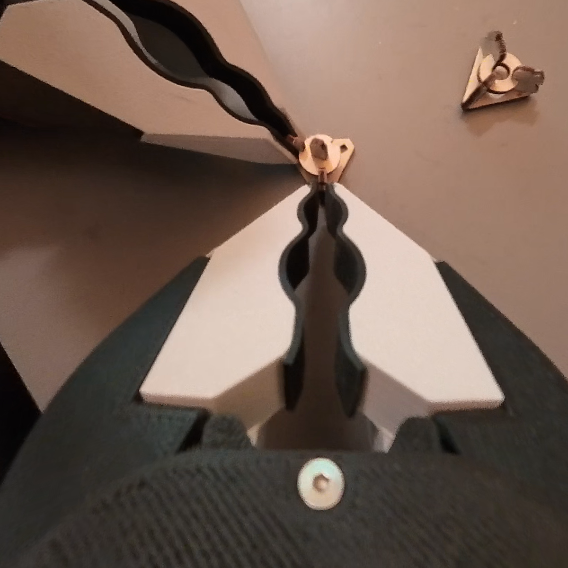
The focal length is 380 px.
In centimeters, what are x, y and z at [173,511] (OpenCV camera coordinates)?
(-1.3, 2.7, 5.5)

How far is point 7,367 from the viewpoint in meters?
0.20

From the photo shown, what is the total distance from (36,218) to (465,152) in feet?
0.65

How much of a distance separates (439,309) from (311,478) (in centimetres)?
4.3

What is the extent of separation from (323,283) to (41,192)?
0.14 meters

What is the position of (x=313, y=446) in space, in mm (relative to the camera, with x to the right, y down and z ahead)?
(14, 66, 176)

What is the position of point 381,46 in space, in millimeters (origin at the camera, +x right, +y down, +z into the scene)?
(45, -108, 153)

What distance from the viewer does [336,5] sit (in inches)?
6.10

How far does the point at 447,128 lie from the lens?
152mm

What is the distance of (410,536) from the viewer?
50mm

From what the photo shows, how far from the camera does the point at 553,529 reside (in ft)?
0.16

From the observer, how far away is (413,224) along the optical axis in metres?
0.16

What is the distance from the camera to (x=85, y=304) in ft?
0.62

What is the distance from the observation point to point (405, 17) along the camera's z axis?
0.15m

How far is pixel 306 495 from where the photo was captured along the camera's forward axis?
0.06 meters
